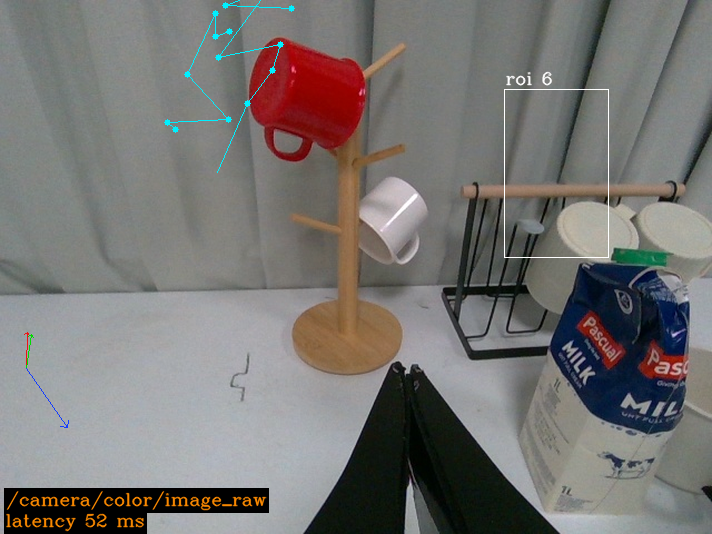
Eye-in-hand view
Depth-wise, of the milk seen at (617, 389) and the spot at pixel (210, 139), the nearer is the milk seen at (617, 389).
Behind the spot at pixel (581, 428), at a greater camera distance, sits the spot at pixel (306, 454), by 0.09m.
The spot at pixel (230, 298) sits 0.59m from the camera.
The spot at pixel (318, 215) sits 0.52m from the camera.
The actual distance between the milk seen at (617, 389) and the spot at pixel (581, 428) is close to 0.04m.
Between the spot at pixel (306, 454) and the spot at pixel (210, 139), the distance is 0.33m.
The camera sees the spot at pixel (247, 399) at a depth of 0.43m.
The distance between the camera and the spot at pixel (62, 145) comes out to 0.46m.
